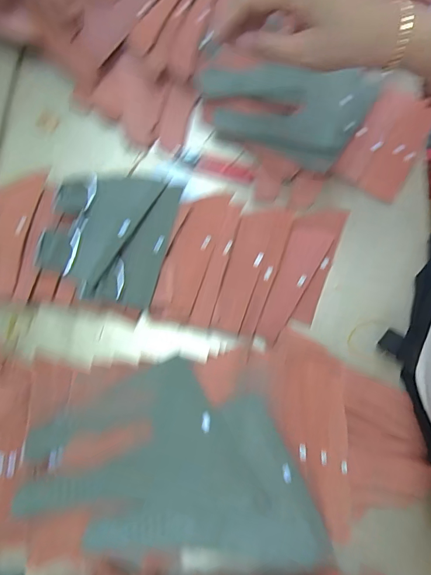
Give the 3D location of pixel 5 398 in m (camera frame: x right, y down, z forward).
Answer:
(-0.192, 0.101, 0.352)

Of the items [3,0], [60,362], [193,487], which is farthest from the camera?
[3,0]

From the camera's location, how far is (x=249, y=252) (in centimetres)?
41.8

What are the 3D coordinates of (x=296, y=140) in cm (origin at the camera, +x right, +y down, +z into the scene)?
(9.6, -17.3, 45.4)

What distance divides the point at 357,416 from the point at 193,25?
1.549 ft

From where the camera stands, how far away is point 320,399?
14.65 inches

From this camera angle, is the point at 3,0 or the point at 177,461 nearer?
the point at 177,461

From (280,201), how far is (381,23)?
8.23 inches

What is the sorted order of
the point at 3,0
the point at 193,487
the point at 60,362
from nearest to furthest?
1. the point at 193,487
2. the point at 60,362
3. the point at 3,0

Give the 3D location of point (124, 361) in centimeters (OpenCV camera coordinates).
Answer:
(-9.5, 7.7, 39.9)

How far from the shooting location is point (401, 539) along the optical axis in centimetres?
37.4

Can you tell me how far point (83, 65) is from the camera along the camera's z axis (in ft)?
1.53

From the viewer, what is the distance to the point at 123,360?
400mm

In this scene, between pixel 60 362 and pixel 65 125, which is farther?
pixel 65 125

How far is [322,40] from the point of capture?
0.929 ft

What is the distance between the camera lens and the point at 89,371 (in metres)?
0.39

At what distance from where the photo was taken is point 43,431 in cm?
34.4

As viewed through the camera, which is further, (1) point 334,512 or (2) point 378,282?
(2) point 378,282

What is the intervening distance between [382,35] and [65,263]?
1.132ft

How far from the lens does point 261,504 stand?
0.32 metres

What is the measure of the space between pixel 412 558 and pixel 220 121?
511mm

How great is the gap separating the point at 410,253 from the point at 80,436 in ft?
1.31

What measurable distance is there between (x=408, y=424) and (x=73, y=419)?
0.33 metres
